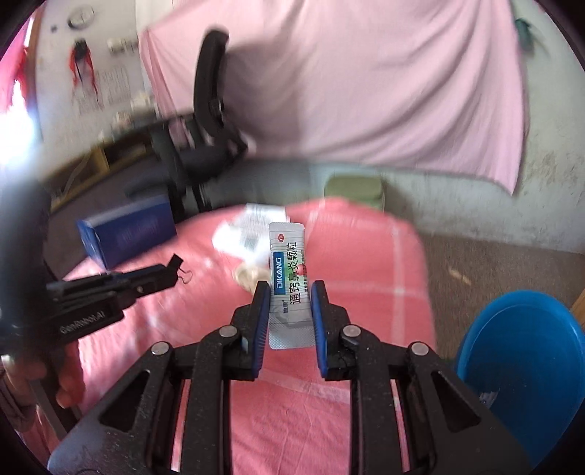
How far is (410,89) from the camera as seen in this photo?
603 millimetres

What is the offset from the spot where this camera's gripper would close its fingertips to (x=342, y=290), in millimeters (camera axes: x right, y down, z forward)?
(44, 12, 52)

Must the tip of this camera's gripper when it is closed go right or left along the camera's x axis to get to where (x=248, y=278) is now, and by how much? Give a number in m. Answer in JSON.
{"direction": "left", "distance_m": 0.040}

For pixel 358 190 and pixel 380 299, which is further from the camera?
pixel 358 190

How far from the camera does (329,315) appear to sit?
87 mm

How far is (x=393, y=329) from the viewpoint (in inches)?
5.47

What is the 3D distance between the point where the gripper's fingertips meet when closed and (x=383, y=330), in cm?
7.5

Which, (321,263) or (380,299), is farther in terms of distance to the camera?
(321,263)

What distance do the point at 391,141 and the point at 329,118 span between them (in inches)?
10.32

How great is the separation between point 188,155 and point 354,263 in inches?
32.49

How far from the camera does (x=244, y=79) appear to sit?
2.698ft

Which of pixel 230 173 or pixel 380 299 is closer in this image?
pixel 380 299

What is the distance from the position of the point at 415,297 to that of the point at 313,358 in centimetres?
10.2

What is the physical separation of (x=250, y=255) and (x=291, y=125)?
0.82 m

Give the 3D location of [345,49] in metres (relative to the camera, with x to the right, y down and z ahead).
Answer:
(0.214, -0.692, 0.617)

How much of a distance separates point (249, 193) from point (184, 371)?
48.51 inches

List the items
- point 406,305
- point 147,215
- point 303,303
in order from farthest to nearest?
point 147,215 > point 406,305 > point 303,303

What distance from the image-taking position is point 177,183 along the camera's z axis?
66.3 centimetres

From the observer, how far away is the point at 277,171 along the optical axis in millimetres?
1094

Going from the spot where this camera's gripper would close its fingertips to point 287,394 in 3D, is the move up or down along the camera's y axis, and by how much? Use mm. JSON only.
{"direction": "down", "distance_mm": 60}

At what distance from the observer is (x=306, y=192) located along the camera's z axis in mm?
1102

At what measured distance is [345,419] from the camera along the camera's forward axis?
0.294 feet

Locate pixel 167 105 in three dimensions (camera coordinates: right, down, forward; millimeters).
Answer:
(-672, -710, 962)

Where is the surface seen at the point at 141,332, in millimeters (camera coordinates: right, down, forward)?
(-135, 91, 157)

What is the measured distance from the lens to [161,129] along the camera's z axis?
21.61 inches

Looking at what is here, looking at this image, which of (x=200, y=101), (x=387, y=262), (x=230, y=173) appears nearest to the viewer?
(x=387, y=262)

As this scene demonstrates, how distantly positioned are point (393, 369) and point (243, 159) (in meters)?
1.18
